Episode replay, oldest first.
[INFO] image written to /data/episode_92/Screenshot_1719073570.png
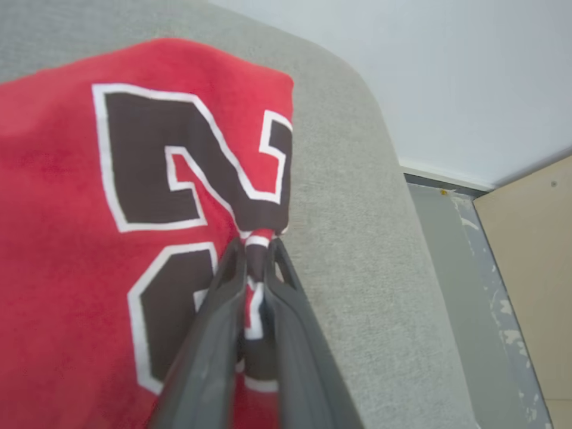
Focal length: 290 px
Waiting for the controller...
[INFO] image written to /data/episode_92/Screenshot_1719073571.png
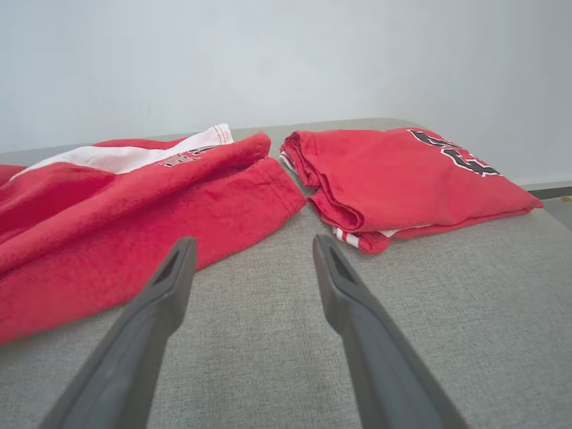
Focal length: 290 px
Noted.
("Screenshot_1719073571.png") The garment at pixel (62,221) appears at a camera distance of 180 mm.
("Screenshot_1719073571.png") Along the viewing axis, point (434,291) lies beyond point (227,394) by 58 mm.
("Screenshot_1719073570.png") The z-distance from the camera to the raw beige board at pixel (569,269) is 755 mm.
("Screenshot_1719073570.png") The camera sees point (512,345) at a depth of 775 mm.
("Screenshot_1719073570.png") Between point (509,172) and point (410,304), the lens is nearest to point (410,304).
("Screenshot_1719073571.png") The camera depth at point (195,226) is 223 mm.
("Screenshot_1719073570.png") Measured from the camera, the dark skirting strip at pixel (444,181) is 862 mm away.
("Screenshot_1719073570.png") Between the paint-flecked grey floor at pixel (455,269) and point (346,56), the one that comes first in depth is point (346,56).
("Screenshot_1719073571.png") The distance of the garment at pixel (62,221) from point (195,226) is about 87 mm.
